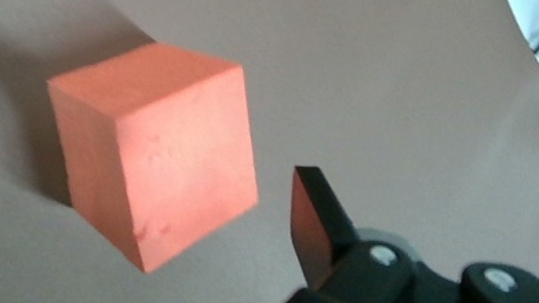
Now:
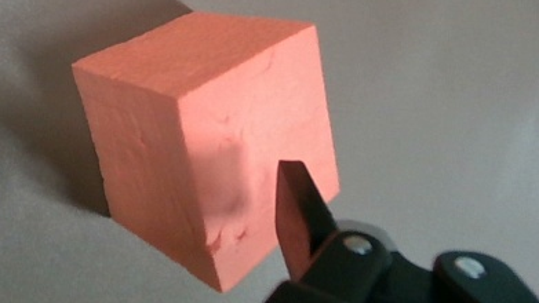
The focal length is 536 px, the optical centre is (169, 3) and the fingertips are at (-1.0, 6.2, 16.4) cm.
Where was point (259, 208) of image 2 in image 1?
[182, 209]
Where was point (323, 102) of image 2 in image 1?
[246, 129]
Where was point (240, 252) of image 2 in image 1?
[162, 243]
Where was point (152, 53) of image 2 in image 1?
[110, 78]
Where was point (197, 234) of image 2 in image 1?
[127, 226]
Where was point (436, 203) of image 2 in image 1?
[384, 220]
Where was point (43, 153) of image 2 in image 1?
[20, 151]
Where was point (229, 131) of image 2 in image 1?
[159, 148]
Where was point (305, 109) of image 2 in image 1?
[229, 133]
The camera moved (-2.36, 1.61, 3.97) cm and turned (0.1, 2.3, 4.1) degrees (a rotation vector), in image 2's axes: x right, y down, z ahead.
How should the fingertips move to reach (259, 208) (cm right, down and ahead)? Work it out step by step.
In image 1: (182, 209)
Lens distortion: small
With the camera's turn undone = (182, 209) rotated by (-0.1, -2.3, -4.1) degrees = (175, 209)
Parallax in x = 175 - 259 = -84 px
Pixels from centre = 175 - 169 = 6 px
Depth = (focal length * move right - pixels from centre * move ahead) / parallax = (536 * (-2.36) - 6 * 3.97) / (-84) = (-1264.96 - 23.82) / (-84) = -1288.78 / (-84) = 15.3 cm
Right of the camera = (x - centre x) * depth / focal length = (259 - 169) * 15.3 / 536 = 2.6 cm
Down from the camera = (y - centre y) * depth / focal length = (208 - 3) * 15.3 / 536 = 5.9 cm
Offset = (right, down, depth) - fingertips = (2.6, 5.9, 15.3) - (-1.0, 6.2, 16.4) = (3.6, -0.3, -1.1) cm
Would the fingertips close on that exact spot? maybe
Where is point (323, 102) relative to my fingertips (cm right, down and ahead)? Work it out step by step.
In image 1: (246, 129)
Lens distortion: small
With the camera's turn undone = (246, 129) rotated by (-0.1, -2.3, -4.1) degrees = (233, 124)
Parallax in x = 233 - 323 = -90 px
Pixels from centre = 233 - 169 = 64 px
Depth = (focal length * move right - pixels from centre * move ahead) / parallax = (536 * (-2.36) - 64 * 3.97) / (-90) = (-1264.96 - 254.08) / (-90) = -1519.04 / (-90) = 16.9 cm
Right of the camera = (x - centre x) * depth / focal length = (323 - 169) * 16.9 / 536 = 4.9 cm
Down from the camera = (y - centre y) * depth / focal length = (102 - 3) * 16.9 / 536 = 3.1 cm
Offset = (right, down, depth) - fingertips = (4.9, 3.1, 16.9) - (-1.0, 6.2, 16.4) = (5.9, -3.1, 0.5) cm
Would the fingertips close on that exact spot? no
